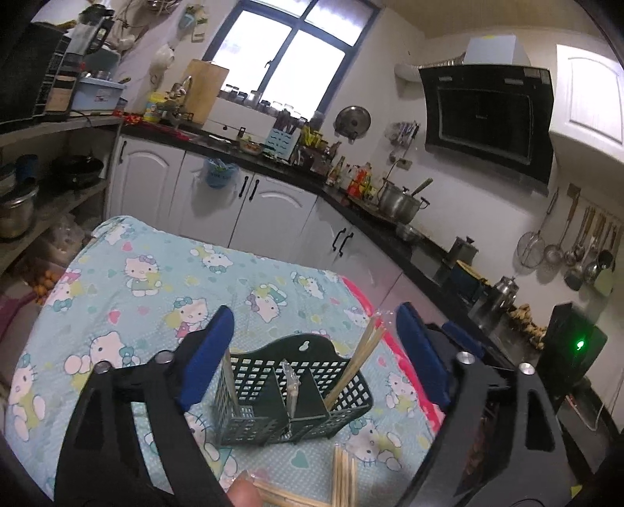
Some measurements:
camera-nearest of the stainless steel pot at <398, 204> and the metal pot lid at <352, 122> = The stainless steel pot.
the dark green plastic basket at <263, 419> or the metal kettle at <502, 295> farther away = The metal kettle.
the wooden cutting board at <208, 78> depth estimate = 1.27 metres.
